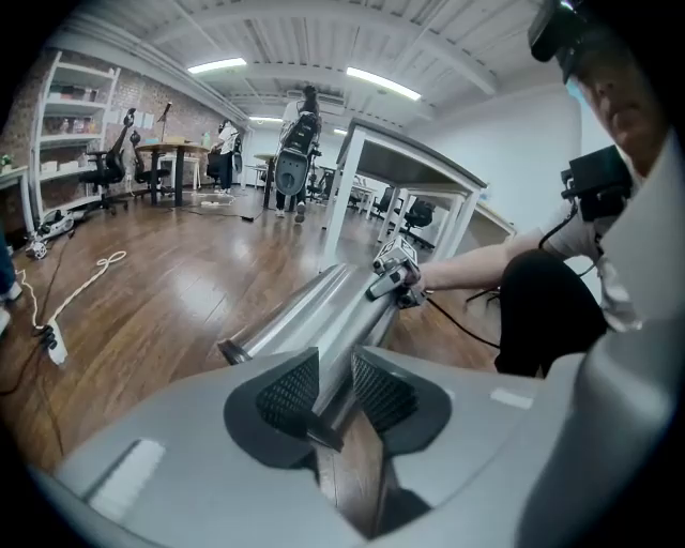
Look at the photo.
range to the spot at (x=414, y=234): 220.6 centimetres
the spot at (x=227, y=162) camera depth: 231.7 centimetres
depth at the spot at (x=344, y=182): 54.5 centimetres
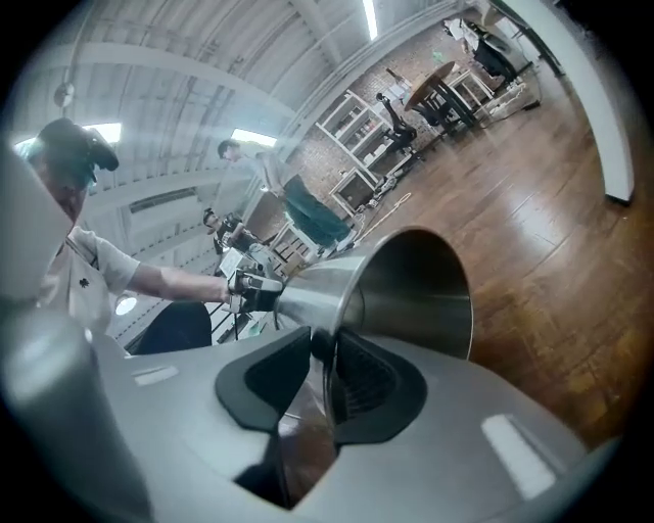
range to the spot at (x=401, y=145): 180.0 centimetres
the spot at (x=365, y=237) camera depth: 108.2 centimetres
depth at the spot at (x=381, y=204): 156.3 centimetres
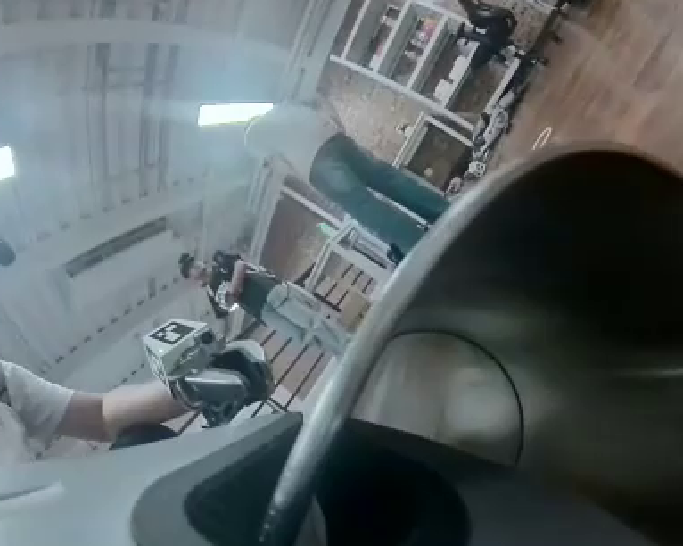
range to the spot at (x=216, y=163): 313.7 centimetres
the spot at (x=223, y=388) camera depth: 26.5 centimetres
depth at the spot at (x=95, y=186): 187.3 centimetres
